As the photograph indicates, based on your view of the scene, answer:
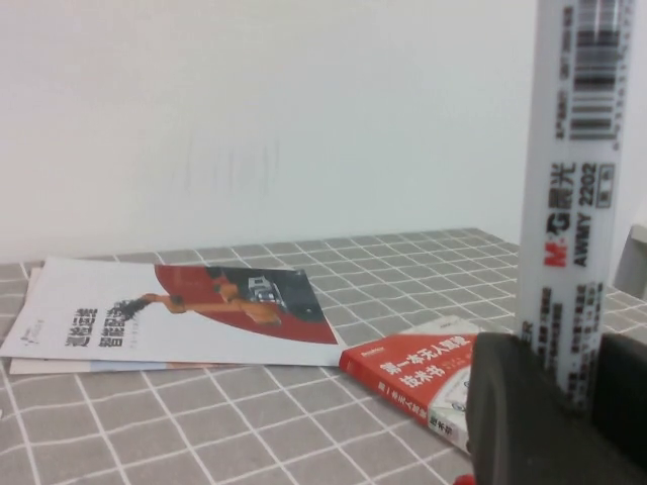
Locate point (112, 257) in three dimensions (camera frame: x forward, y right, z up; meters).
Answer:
(0.709, -0.235, -0.007)

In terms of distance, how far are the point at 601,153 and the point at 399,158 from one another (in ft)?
2.639

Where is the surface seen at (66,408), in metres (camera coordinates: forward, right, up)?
(0.445, -0.181, -0.114)

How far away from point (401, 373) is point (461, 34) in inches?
21.39

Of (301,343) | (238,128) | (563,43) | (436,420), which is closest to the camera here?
(563,43)

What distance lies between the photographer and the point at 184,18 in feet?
2.183

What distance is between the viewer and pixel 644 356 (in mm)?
103

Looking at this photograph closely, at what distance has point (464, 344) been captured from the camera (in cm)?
58.8

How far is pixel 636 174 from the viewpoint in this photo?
1.195 metres

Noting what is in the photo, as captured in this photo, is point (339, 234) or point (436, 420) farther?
point (339, 234)

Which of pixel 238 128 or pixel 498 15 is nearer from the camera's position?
pixel 238 128

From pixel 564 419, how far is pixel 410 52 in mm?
804

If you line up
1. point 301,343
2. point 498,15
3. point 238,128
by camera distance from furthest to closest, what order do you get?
point 498,15
point 238,128
point 301,343

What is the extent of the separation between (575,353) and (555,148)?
0.035 m

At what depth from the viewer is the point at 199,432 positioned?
17.25 inches

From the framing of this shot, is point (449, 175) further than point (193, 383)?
Yes

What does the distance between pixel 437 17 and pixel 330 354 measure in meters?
0.508

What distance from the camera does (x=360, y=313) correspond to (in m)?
0.656

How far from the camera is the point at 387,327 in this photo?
0.633 m

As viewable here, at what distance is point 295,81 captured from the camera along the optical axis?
75.7cm

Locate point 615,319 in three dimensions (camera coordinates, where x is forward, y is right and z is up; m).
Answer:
(0.733, 0.353, -0.082)

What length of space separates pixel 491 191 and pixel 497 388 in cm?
96.1

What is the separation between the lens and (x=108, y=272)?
0.668 meters
